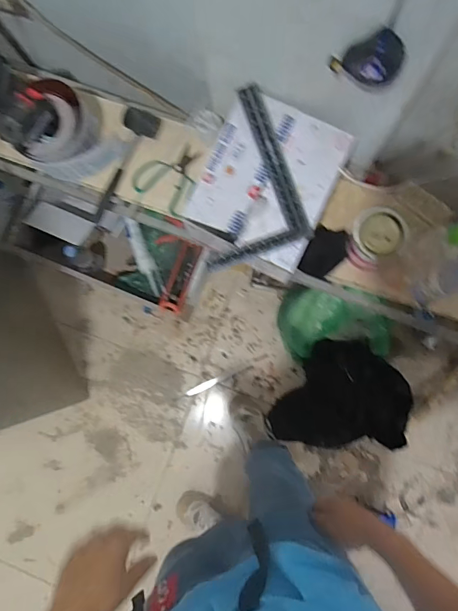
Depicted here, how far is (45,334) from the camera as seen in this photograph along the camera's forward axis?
55.00 inches

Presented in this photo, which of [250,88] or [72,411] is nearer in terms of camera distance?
[250,88]

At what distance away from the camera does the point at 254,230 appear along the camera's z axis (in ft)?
2.410

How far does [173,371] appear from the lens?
4.614ft

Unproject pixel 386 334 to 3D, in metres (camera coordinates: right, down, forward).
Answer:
(0.492, 0.090, 1.300)

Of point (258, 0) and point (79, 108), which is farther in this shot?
point (79, 108)

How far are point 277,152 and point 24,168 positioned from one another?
2.210 feet

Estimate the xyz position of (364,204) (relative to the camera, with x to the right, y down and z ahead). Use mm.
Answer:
(278, -208, 855)

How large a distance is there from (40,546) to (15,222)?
1.079 metres

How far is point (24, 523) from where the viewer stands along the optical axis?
1.413 metres

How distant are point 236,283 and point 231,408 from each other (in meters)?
0.422

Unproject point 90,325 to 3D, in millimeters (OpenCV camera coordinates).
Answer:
(-485, 71, 1450)

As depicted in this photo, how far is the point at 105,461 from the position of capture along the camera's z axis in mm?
1403

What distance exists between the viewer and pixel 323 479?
1.338 meters

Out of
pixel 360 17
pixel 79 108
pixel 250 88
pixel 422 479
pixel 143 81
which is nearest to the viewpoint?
pixel 360 17

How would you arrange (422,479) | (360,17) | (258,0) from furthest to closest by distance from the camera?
(422,479), (258,0), (360,17)

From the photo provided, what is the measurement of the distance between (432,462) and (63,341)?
1283 millimetres

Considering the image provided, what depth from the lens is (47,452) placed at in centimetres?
142.8

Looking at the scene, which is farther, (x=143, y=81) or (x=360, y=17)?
(x=143, y=81)

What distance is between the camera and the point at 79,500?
55.16 inches

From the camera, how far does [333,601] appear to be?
0.438 m

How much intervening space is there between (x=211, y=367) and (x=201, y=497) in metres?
0.424

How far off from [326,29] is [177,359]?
1055mm
